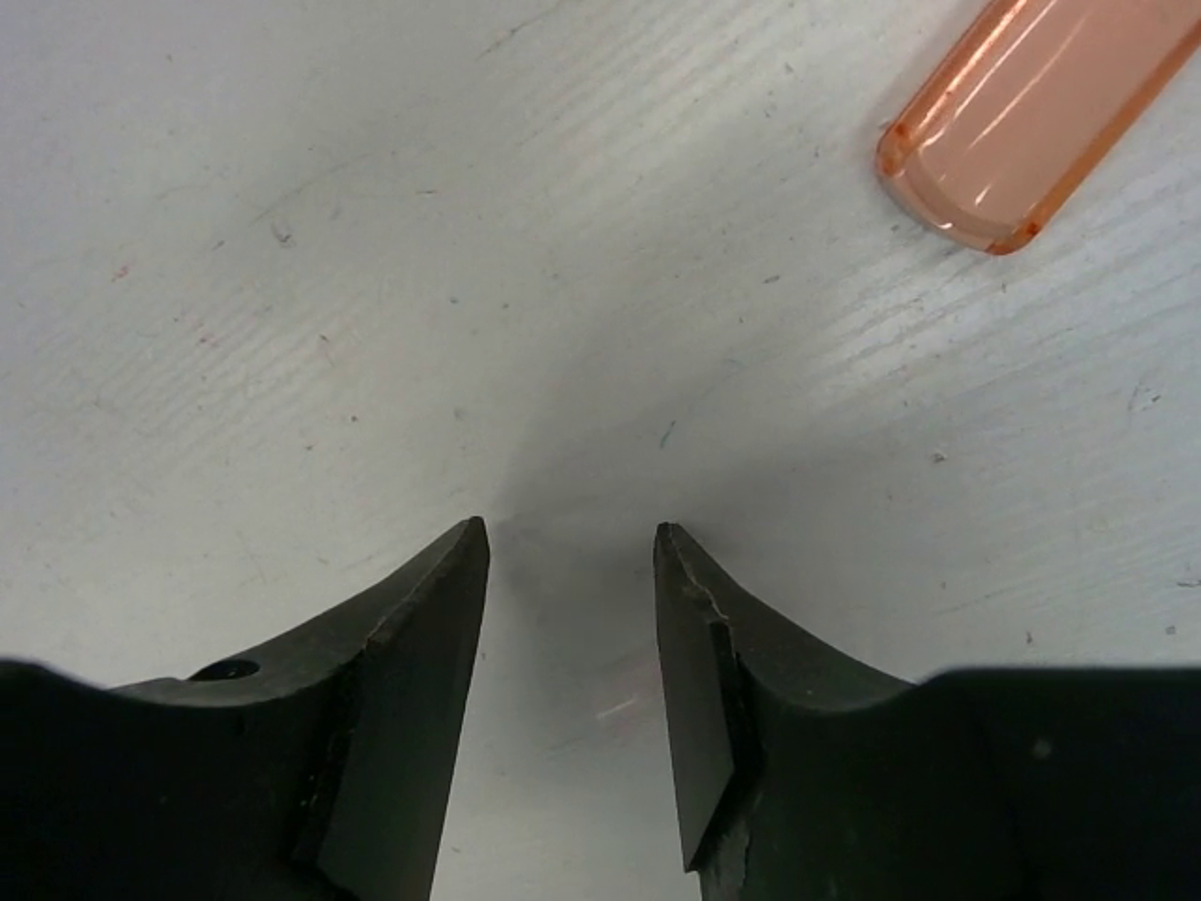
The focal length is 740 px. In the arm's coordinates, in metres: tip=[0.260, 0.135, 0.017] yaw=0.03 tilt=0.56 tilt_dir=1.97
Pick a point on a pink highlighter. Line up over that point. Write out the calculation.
Pink highlighter: pixel (1048, 79)
Spot straight below the gripper: (576, 531)
Offset right in the image ≈ 0.070 m
Offset up in the image ≈ 0.083 m
Image right, in the arm's axes = (cos(yaw), sin(yaw)) = (cos(0.03), sin(0.03)) = (1.000, 0.030)
Image up, in the arm's axes = (-sin(yaw), cos(yaw)) = (-0.030, 1.000)
Move = offset right × image right + offset up × image up = 0.070 × (1.000, 0.030) + 0.083 × (-0.030, 1.000) = (0.068, 0.085) m
Goal = tip + move = (0.260, 0.135) + (0.068, 0.085) = (0.328, 0.220) m
Length of the move = √(0.068² + 0.085²) = 0.109 m
Lined up before the move (within 0.02 m)? 0.109 ≥ 0.02, so no
